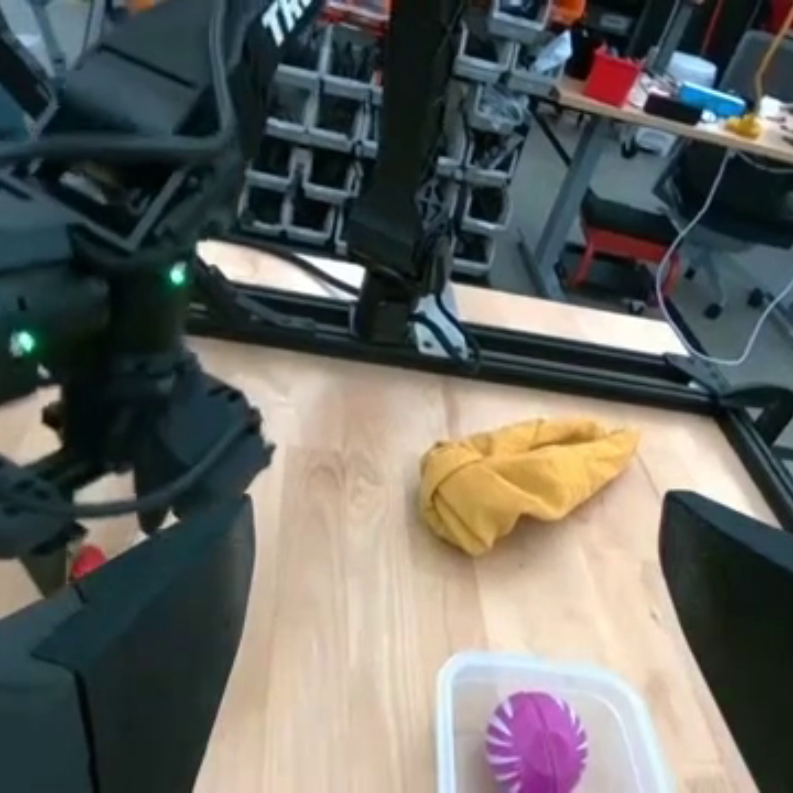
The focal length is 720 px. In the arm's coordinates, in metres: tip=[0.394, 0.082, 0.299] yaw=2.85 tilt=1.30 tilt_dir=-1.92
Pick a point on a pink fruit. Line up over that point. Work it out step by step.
Pink fruit: at (538, 741)
Going straight down, the gripper lands: below the picture
Gap right in the picture: about 0.124 m
Gap up in the picture: about 0.115 m
Picture right, in the arm's axes = (cos(yaw), sin(yaw)) = (cos(2.85), sin(2.85)) = (-0.958, 0.287)
Picture up, in the arm's axes = (-sin(yaw), cos(yaw)) = (-0.287, -0.958)
Move = gap right * picture right + gap up * picture up = 0.124 * (-0.958, 0.287) + 0.115 * (-0.287, -0.958) = (-0.152, -0.075) m
Target = tip + move = (0.394, 0.082) + (-0.152, -0.075) = (0.242, 0.007) m
Distance to move = sqrt((-0.152)^2 + (-0.075)^2) = 0.169 m
Already lined up (within 0.02 m)? 0.169 >= 0.02, so no
